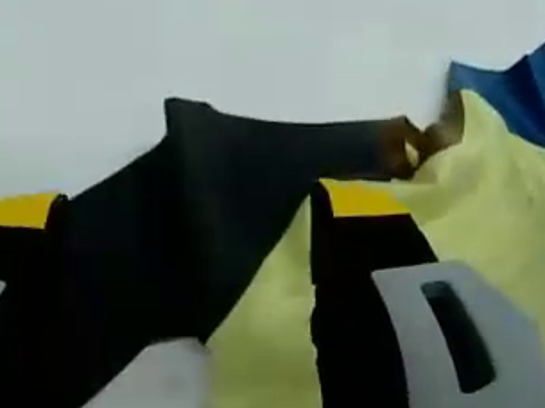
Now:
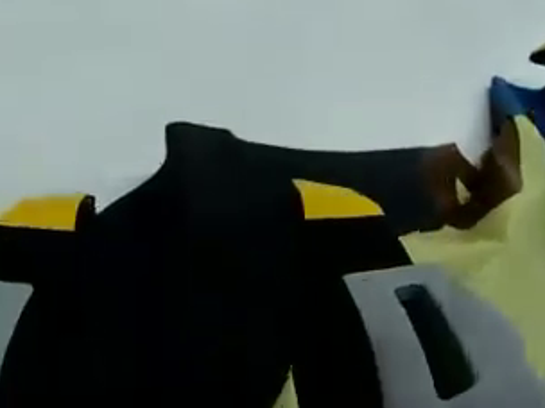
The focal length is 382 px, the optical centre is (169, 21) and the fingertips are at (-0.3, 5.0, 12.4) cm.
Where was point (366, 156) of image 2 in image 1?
[331, 127]
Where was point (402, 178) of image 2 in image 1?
[358, 139]
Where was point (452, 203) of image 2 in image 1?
[403, 162]
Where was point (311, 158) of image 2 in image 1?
[281, 128]
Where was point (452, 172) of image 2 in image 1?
[402, 137]
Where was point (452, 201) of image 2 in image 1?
[403, 160]
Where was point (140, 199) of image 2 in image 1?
[139, 170]
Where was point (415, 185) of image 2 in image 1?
[371, 149]
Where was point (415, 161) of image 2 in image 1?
[372, 131]
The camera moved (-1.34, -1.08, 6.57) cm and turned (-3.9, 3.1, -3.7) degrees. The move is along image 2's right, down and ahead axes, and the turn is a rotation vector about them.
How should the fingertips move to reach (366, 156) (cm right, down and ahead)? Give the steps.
Match in image 1: (331, 127)
Lens distortion: too large to triangulate
Estimated depth ≈ 15.6 cm
Right of the camera ≈ 9.4 cm
Down from the camera ≈ 6.4 cm
Offset = (right, down, depth) - fingertips = (9.4, 6.4, 15.6) - (-0.3, 5.0, 12.4) = (9.7, 1.4, 3.2) cm
Between the fingers? no
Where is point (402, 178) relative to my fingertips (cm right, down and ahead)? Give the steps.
Match in image 1: (358, 139)
Lens distortion: too large to triangulate
Estimated depth ≈ 14.7 cm
Right of the camera ≈ 11.2 cm
Down from the camera ≈ 7.5 cm
Offset = (right, down, depth) - fingertips = (11.2, 7.5, 14.7) - (-0.3, 5.0, 12.4) = (11.5, 2.5, 2.3) cm
Between the fingers? no
